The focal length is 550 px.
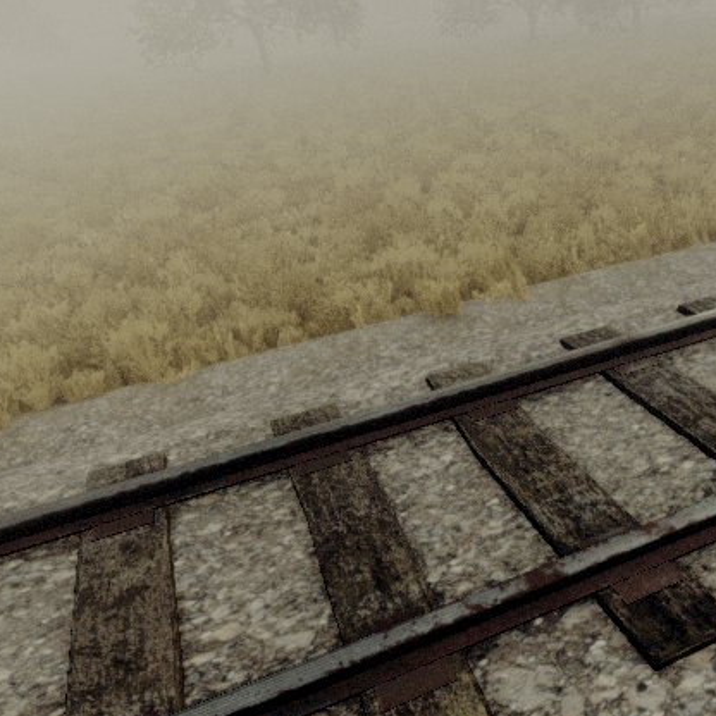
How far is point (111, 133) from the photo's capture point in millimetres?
19419

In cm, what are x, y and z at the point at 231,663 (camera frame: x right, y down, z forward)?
(-58, 143, 252)

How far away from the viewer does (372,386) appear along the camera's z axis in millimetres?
4326

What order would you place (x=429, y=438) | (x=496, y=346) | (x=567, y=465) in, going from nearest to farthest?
(x=567, y=465)
(x=429, y=438)
(x=496, y=346)

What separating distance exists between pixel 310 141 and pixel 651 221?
9.05 m

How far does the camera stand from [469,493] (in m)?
3.23

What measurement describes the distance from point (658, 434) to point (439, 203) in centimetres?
580

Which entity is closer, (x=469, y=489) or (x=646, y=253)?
(x=469, y=489)

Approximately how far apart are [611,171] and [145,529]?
993cm

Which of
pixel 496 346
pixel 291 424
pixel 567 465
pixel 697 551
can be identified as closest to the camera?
pixel 697 551

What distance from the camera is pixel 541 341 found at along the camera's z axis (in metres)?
4.59

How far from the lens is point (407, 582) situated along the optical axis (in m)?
2.69

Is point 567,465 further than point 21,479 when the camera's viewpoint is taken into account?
No

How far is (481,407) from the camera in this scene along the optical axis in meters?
3.81

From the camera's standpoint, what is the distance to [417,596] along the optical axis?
262 centimetres

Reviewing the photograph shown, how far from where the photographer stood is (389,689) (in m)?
2.24

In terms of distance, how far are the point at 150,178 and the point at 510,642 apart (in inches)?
477

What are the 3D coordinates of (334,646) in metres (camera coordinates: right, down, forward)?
(-0.10, 1.36, 2.51)

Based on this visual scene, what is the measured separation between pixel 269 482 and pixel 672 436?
2.64 m

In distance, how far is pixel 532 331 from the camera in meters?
4.86

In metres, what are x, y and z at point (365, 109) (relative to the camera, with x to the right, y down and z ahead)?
(0.32, -7.57, 17.55)

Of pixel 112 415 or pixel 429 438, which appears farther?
pixel 112 415

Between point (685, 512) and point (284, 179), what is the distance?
10.3 meters
